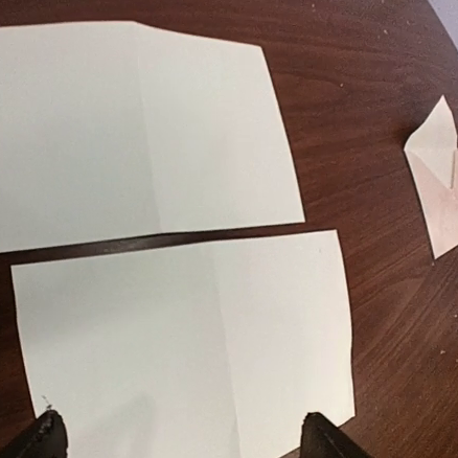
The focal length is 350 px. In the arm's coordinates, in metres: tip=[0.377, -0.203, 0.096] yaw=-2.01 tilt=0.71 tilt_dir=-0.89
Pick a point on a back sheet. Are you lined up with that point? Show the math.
Back sheet: pixel (118, 136)
Going straight down, the gripper lands at: (125, 386)
Error right in the picture ≈ -0.011 m
Error up in the picture ≈ 0.133 m
Picture right, in the arm's axes = (cos(yaw), sin(yaw)) = (cos(-2.01), sin(-2.01)) = (-0.425, -0.905)
Picture up, in the arm's axes = (-sin(yaw), cos(yaw)) = (0.905, -0.425)
Move = error right × picture right + error up × picture up = -0.011 × (-0.425, -0.905) + 0.133 × (0.905, -0.425) = (0.125, -0.047) m
Target = tip + move = (0.377, -0.203) + (0.125, -0.047) = (0.502, -0.250) m
Length of the move = √(0.125² + (-0.047)²) = 0.134 m
Lined up (within 0.02 m)? 0.134 ≥ 0.02, so no
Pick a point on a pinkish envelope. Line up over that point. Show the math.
Pinkish envelope: pixel (442, 188)
Going straight down, the gripper lands at: (125, 386)
Error right in the picture ≈ 0.336 m
Error up in the picture ≈ 0.166 m
Picture right, in the arm's axes = (cos(yaw), sin(yaw)) = (cos(-2.01), sin(-2.01)) = (-0.425, -0.905)
Picture up, in the arm's axes = (-sin(yaw), cos(yaw)) = (0.905, -0.425)
Move = error right × picture right + error up × picture up = 0.336 × (-0.425, -0.905) + 0.166 × (0.905, -0.425) = (0.007, -0.375) m
Target = tip + move = (0.377, -0.203) + (0.007, -0.375) = (0.384, -0.578) m
Length of the move = √(0.007² + (-0.375)²) = 0.375 m
Lined up to begin with (within 0.02 m)? 0.375 ≥ 0.02, so no
